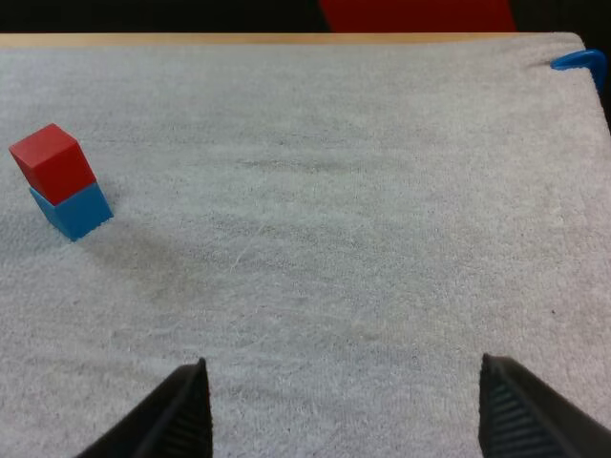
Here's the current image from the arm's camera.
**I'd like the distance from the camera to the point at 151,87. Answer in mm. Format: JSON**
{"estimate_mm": 658}

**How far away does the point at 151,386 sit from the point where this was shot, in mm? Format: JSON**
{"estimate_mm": 378}

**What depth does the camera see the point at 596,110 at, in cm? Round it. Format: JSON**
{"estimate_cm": 55}

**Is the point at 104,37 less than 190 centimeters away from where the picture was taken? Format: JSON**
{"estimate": true}

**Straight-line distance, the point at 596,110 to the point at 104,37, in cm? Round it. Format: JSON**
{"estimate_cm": 60}

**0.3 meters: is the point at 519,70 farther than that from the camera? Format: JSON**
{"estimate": true}

